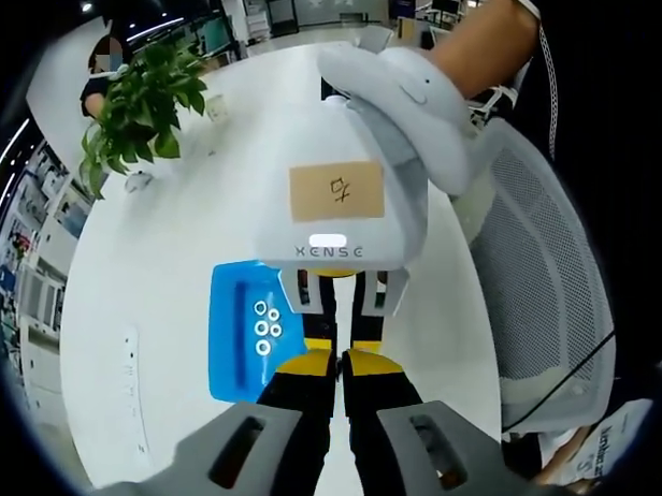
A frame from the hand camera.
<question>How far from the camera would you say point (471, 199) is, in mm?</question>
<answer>I'd say 332 millimeters.</answer>
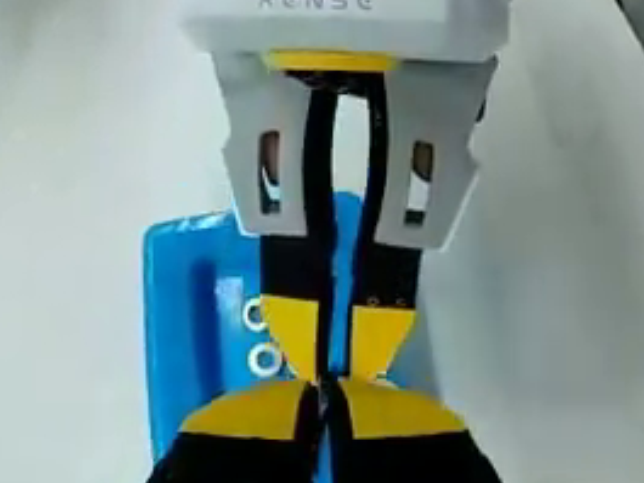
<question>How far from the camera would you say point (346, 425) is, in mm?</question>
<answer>I'd say 98 millimeters.</answer>
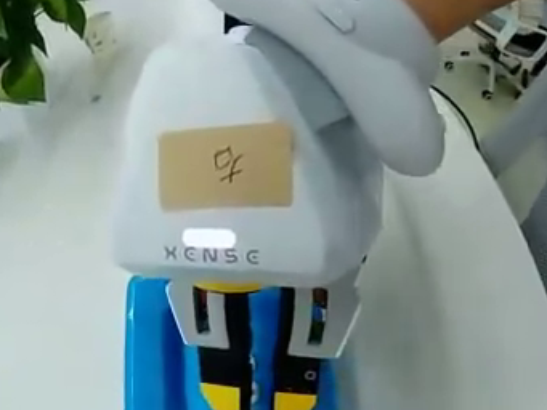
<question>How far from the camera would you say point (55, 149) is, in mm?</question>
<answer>I'd say 384 millimeters.</answer>
